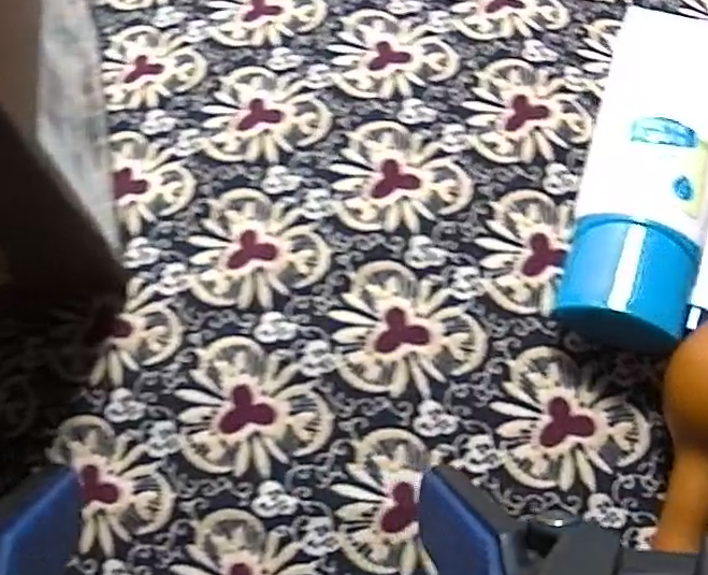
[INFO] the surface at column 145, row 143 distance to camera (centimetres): 26.4
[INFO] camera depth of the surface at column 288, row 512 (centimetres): 21.0
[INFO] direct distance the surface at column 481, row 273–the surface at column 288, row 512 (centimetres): 8.9
